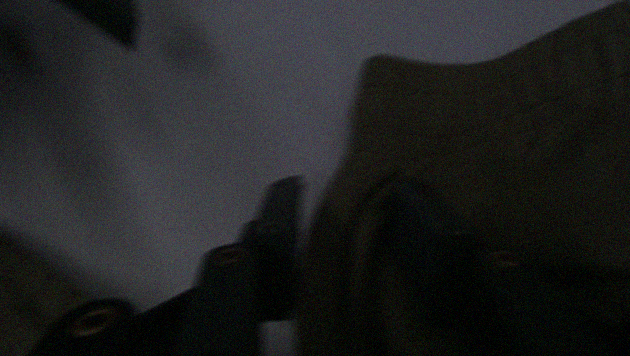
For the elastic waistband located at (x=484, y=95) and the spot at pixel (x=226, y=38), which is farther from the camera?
Probably the spot at pixel (x=226, y=38).

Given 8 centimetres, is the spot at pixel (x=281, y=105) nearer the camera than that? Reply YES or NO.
NO

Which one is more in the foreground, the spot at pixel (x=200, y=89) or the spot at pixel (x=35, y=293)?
the spot at pixel (x=35, y=293)

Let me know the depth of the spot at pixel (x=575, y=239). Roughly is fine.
About 9 centimetres.

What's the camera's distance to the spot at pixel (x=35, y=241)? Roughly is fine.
Its depth is about 14 centimetres.

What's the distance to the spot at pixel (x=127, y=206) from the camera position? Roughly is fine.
The camera is 14 centimetres from the spot at pixel (x=127, y=206).

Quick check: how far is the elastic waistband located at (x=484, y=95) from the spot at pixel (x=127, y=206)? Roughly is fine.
Roughly 15 centimetres in a straight line.

